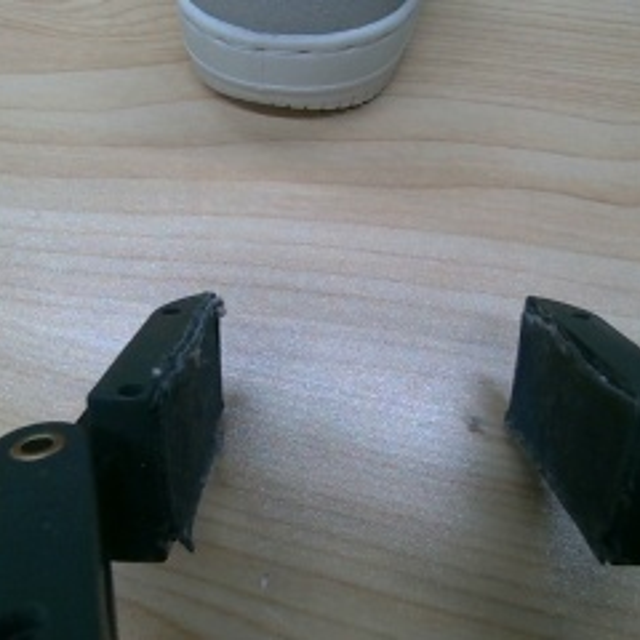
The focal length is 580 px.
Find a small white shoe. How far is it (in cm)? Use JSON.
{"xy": [300, 54], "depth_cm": 13.0}
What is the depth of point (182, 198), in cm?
13.3
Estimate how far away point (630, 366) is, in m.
0.070
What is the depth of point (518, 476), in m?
0.103
